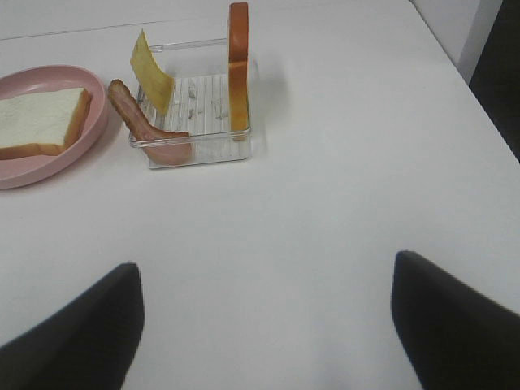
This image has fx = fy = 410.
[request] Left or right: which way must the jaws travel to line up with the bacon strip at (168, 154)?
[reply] Left.
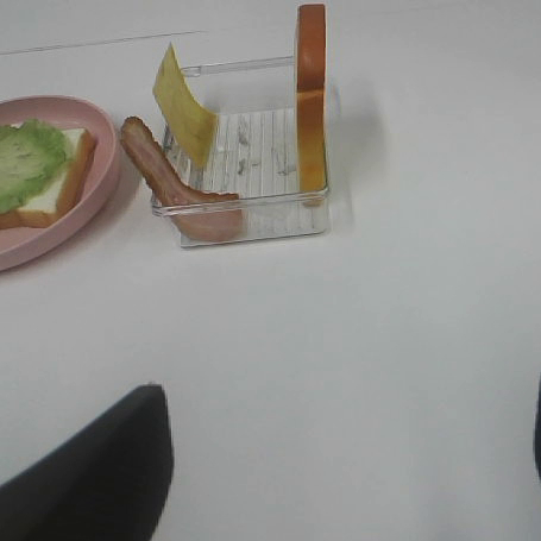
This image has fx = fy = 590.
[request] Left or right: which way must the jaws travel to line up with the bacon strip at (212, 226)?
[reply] Left.
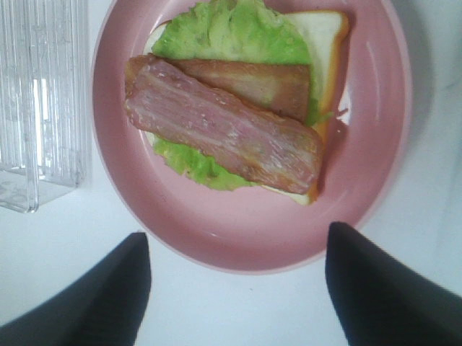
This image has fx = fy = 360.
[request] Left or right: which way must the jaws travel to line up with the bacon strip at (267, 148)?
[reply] Right.
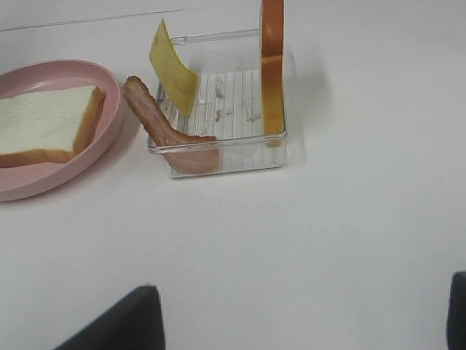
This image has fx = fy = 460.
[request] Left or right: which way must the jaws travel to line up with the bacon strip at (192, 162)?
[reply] Left.
